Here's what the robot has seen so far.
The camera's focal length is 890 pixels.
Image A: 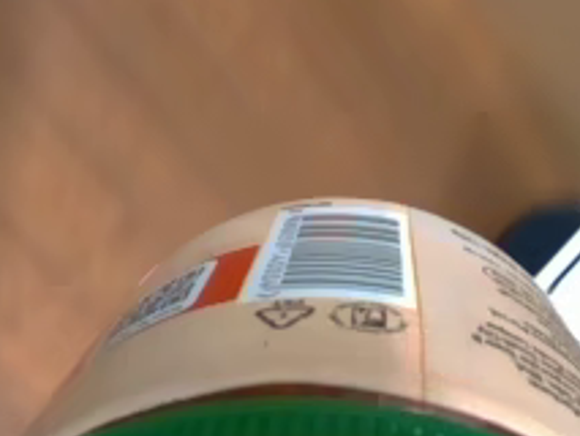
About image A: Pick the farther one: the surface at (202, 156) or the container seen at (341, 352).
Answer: The surface at (202, 156)
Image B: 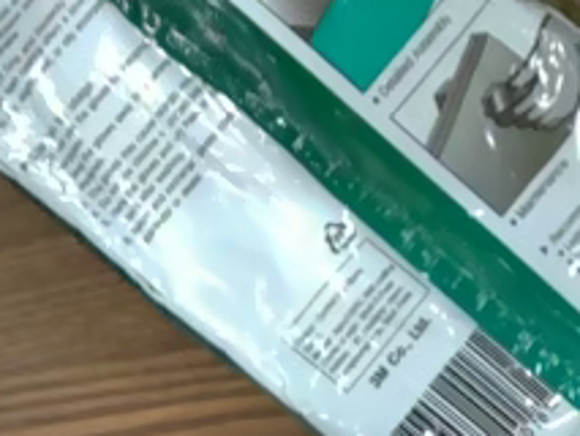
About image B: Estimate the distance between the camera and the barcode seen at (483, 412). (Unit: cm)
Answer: 22.8 centimetres
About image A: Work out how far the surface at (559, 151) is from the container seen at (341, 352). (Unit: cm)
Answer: 61.5 centimetres
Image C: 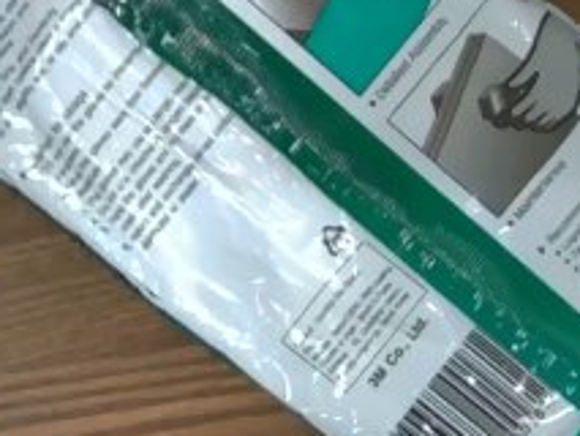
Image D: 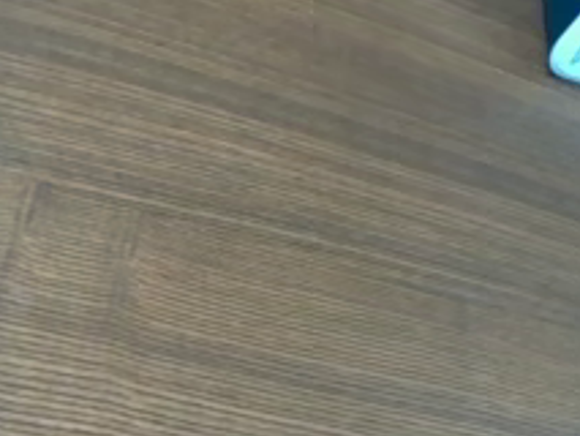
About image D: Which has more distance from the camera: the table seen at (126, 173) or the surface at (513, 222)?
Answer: The surface at (513, 222)
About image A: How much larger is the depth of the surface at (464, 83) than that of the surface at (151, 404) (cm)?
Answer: 53.4 centimetres
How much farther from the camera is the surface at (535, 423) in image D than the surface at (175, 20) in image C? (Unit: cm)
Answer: 12.4 centimetres
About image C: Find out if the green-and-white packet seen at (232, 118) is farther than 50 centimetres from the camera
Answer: No
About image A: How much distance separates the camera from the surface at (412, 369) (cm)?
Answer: 7.5 centimetres
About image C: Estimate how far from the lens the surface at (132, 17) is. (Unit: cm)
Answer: 21.9 centimetres
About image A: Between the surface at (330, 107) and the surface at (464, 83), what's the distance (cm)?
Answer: 11.9 centimetres
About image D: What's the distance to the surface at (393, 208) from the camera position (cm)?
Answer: 35.7 centimetres
